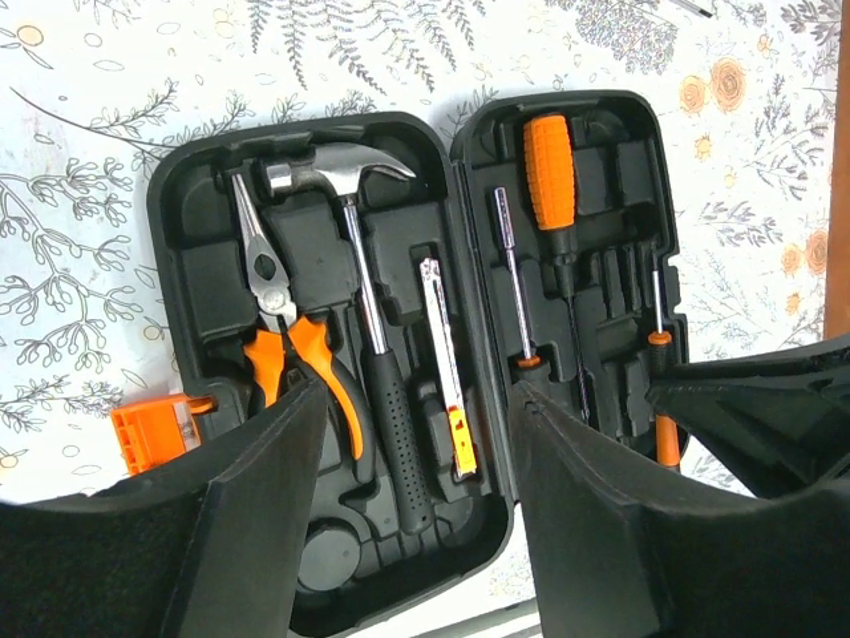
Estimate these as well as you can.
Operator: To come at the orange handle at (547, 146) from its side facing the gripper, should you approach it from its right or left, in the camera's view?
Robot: Left
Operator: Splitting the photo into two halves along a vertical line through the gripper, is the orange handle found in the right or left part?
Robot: Right
